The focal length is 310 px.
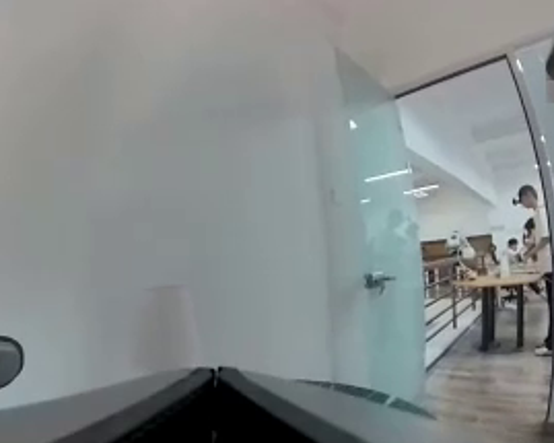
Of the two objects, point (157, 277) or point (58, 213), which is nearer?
point (58, 213)

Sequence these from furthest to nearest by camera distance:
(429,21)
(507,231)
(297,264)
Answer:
(507,231) → (429,21) → (297,264)

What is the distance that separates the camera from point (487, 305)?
121.15 inches

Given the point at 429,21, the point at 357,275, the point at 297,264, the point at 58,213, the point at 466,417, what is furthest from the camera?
the point at 429,21

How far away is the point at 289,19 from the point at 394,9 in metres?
1.159

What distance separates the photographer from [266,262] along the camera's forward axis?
4.034ft

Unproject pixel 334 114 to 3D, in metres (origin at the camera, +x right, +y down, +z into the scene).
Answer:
(0.347, -0.624, 1.788)

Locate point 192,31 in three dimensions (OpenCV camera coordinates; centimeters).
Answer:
(-32.9, -79.2, 114.0)

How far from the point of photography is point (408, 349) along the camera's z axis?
1832 mm

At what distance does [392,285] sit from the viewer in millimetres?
1753

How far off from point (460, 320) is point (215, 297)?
4.074 m

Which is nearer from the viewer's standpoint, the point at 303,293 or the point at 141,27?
the point at 141,27

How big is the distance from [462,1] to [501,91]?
0.705 meters

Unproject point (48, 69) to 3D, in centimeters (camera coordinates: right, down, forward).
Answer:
(-66.8, -46.6, 72.1)

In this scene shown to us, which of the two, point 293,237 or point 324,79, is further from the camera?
point 324,79

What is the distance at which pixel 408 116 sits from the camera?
244.7cm

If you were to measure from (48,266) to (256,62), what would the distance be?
4.062 ft

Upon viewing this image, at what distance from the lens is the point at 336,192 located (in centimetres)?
165.1

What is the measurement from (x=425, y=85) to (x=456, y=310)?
2.913 m

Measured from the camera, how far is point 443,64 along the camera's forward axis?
201.4cm

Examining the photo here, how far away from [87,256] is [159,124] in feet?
1.641

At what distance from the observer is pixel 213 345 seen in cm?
99.7

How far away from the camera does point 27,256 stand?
638 millimetres
